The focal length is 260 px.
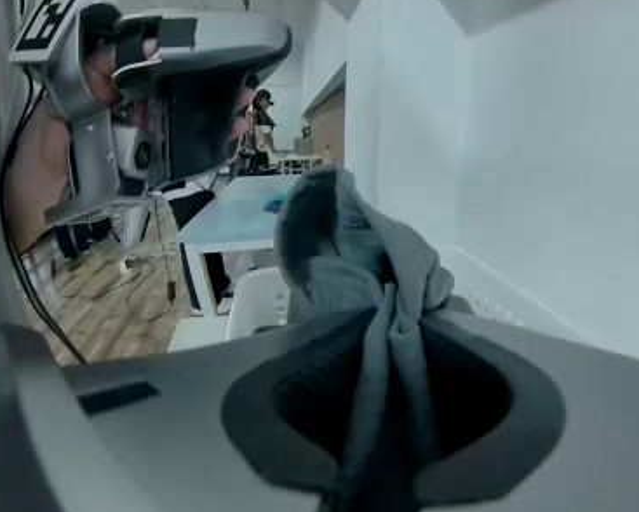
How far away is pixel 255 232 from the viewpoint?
36.90 inches

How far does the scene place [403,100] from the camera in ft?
1.308

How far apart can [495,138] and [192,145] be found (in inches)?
17.49

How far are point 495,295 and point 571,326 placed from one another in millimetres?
155

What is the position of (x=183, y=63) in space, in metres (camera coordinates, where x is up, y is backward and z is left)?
(0.097, -0.120, 0.082)

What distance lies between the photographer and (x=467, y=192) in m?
0.462

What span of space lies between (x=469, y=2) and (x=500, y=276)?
55.5cm

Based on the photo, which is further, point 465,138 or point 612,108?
point 465,138

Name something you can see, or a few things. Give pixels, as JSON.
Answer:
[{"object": "bunched grey garment", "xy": [359, 263]}]

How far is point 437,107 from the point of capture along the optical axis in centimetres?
40.4

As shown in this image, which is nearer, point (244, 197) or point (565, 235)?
point (565, 235)

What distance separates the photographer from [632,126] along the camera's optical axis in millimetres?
126

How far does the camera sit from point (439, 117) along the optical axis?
41.4 centimetres

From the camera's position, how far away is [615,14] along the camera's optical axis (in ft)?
0.277

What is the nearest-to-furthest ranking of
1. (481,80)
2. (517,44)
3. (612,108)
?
(612,108) < (517,44) < (481,80)

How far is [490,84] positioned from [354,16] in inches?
17.75

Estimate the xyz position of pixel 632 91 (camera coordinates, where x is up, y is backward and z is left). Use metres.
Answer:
(0.153, -0.110, -0.318)

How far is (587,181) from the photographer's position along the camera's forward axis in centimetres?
20.5
